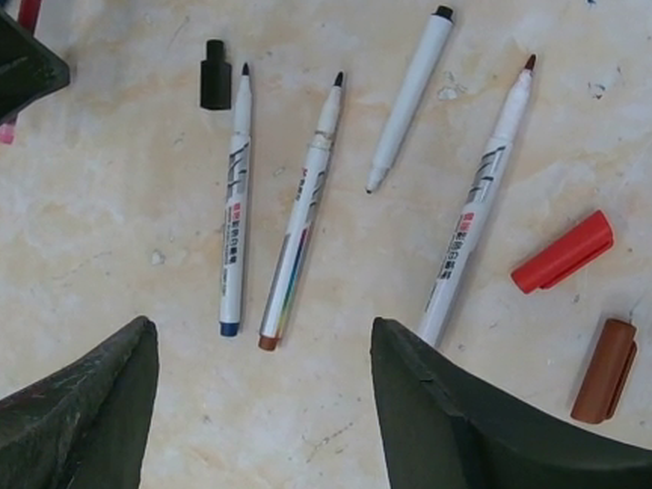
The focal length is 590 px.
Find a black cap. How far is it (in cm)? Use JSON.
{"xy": [216, 70], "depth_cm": 29.0}
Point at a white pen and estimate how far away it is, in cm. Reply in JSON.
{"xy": [320, 147], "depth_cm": 27.2}
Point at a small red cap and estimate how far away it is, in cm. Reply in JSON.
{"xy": [589, 240], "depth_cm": 22.7}
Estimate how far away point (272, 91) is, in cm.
28.9
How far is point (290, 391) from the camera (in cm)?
29.3
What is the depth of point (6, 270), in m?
0.371
